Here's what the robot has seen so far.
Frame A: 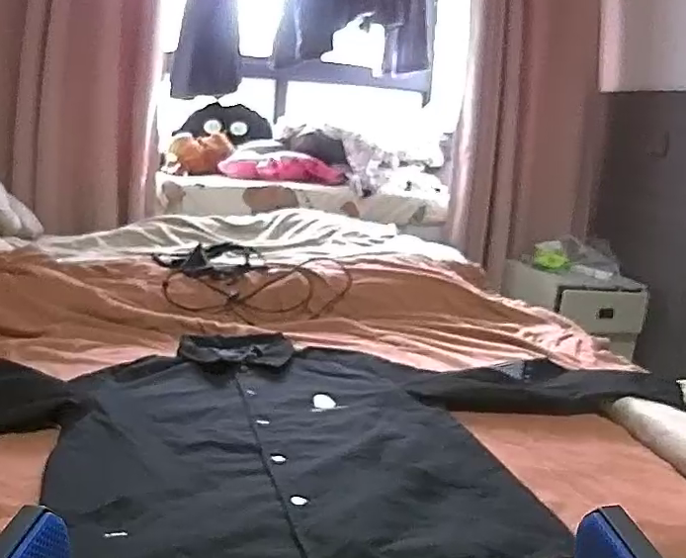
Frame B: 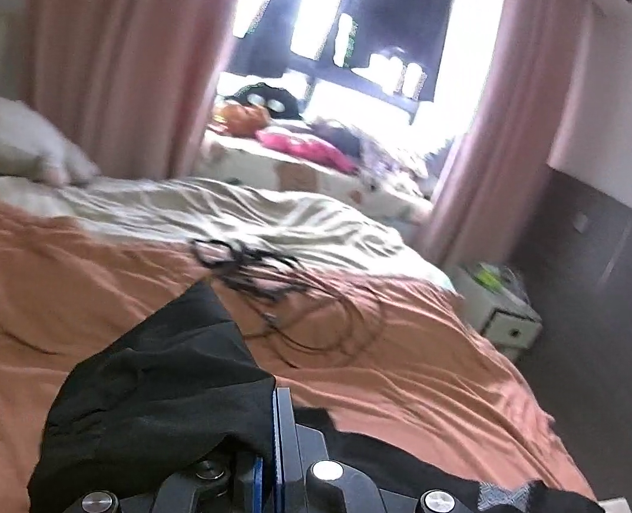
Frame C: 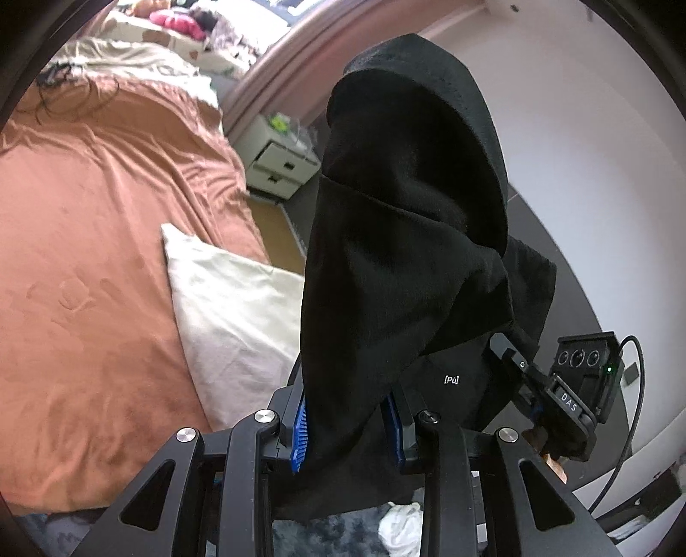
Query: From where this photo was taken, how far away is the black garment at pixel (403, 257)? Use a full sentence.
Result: The black garment at pixel (403, 257) has a depth from the camera of 0.3 ft.
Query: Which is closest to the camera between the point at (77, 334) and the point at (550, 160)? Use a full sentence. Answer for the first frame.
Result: Comparing how far the point at (77, 334) and the point at (550, 160) are from the camera, the nearer is the point at (77, 334).
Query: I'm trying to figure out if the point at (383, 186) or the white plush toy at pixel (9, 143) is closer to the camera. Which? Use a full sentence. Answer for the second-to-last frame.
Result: In the depth comparison of the point at (383, 186) and the white plush toy at pixel (9, 143), the closer one is the white plush toy at pixel (9, 143).
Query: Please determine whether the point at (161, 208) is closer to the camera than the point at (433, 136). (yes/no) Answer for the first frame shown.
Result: Yes
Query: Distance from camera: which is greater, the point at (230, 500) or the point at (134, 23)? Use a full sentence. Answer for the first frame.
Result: In terms of distance to the camera, between the point at (230, 500) and the point at (134, 23) the larger belongs to the point at (134, 23).
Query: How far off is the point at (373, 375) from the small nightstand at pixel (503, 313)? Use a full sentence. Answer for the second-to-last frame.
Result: The distance separating the small nightstand at pixel (503, 313) and the point at (373, 375) is roughly 3.6 ft.
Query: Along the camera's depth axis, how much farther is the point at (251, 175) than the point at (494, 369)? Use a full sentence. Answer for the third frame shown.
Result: Relative to the point at (494, 369), the point at (251, 175) is further back by 3.7 ft.
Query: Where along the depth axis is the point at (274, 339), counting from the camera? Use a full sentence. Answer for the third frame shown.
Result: The picture puts the point at (274, 339) at a depth of 1.5 ft.
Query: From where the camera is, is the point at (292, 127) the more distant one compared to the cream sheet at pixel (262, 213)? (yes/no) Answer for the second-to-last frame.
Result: Yes
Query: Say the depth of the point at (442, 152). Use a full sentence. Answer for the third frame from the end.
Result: The point at (442, 152) has a depth from the camera of 8.4 ft.
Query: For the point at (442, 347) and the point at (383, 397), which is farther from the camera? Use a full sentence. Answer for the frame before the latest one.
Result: Checking the point at (442, 347) against the point at (383, 397), the farther from the camera turns out to be the point at (442, 347).
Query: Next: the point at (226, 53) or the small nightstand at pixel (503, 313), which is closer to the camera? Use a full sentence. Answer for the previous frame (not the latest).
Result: For the point at (226, 53) versus the small nightstand at pixel (503, 313), closer to the camera is the point at (226, 53).
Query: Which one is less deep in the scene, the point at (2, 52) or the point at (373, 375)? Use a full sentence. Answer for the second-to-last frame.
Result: Between the point at (2, 52) and the point at (373, 375), the one closer to the camera is the point at (373, 375).
